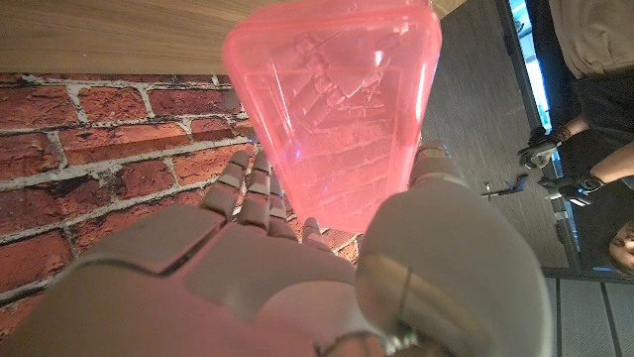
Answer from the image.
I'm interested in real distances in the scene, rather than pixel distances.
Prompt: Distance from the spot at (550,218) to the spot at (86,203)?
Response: ~2.23 meters.

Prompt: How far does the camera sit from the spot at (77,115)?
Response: ~0.36 meters.

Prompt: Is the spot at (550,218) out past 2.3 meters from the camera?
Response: No.

